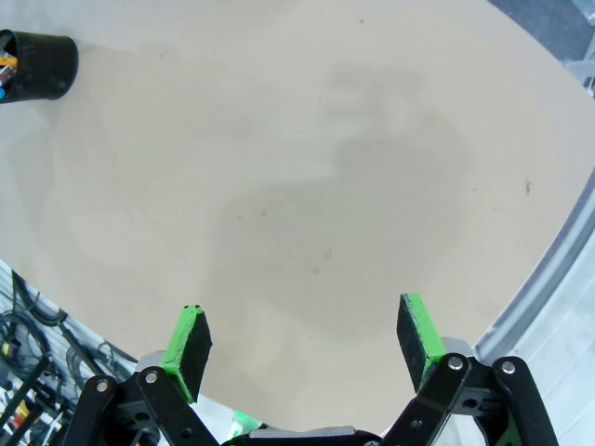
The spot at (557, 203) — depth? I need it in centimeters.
30.3 centimeters
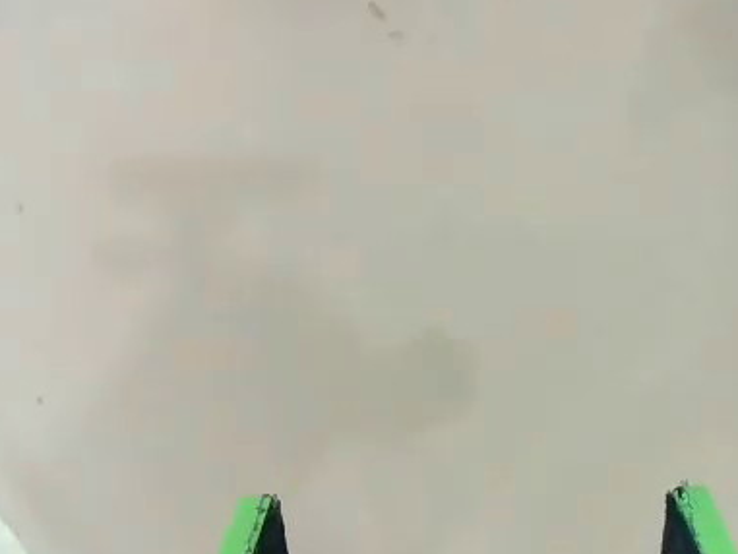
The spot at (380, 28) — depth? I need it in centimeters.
29.4 centimeters
